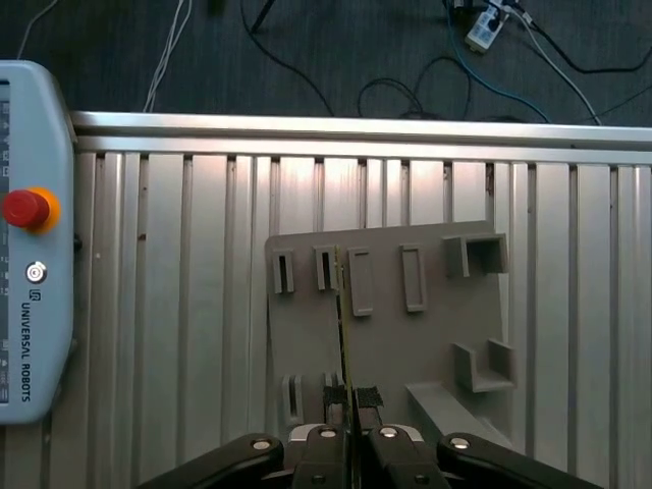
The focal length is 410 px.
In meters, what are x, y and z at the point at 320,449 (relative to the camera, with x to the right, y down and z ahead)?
(-0.001, 0.050, 0.101)

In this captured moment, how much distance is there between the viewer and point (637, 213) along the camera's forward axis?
1.232 ft

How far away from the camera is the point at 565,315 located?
370 mm

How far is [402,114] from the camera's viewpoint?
1226 millimetres

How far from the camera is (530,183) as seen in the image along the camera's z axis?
14.87 inches

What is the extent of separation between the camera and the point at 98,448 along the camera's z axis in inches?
14.01

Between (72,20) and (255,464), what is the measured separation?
1.549 m

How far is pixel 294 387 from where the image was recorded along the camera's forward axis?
0.343m

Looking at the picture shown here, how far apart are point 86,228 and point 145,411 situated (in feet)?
0.565

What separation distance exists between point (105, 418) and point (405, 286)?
292mm

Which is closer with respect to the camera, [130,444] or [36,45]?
[130,444]

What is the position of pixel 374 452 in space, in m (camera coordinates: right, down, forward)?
(0.013, 0.052, 0.103)

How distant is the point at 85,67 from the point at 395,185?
1.254m

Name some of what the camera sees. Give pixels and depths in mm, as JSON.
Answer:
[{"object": "teach pendant", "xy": [42, 203], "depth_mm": 308}]

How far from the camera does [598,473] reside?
1.201 ft

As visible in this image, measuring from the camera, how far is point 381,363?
1.173 feet

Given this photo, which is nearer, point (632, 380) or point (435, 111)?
point (632, 380)

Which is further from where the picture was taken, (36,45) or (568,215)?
(36,45)
